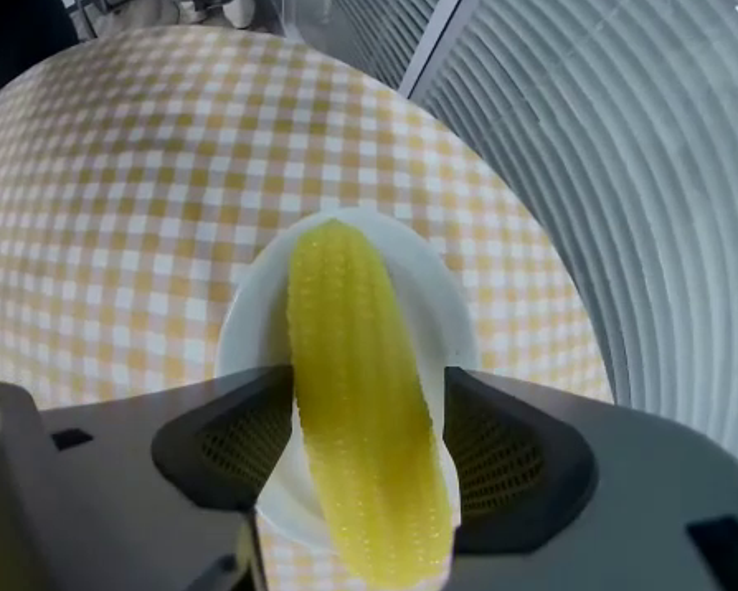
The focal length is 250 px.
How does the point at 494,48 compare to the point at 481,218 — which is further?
the point at 494,48

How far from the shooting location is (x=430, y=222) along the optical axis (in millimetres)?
147

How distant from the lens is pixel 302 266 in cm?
9.5

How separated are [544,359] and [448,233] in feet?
0.395

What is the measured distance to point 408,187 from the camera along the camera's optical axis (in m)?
0.145

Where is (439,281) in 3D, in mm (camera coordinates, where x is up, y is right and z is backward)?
(7, 39, -134)

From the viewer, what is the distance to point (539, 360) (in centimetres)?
16.5

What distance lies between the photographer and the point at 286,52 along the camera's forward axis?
12.7cm

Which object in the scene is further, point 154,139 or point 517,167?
point 517,167

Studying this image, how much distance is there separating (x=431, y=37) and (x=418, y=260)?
0.407 m

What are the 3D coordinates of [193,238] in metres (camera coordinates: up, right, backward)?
(0.027, -0.094, -0.114)

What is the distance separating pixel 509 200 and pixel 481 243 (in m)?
0.052

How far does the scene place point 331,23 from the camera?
492 millimetres

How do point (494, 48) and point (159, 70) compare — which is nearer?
point (159, 70)

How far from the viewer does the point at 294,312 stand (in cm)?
9.5

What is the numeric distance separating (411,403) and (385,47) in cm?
63.0

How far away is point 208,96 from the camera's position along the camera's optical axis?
11.6cm

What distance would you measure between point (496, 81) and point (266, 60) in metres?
0.303

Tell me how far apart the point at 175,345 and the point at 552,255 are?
0.265 metres

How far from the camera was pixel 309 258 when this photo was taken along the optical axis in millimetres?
95

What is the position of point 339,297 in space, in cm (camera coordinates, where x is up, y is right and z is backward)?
(-0.1, -1.1, -9.3)
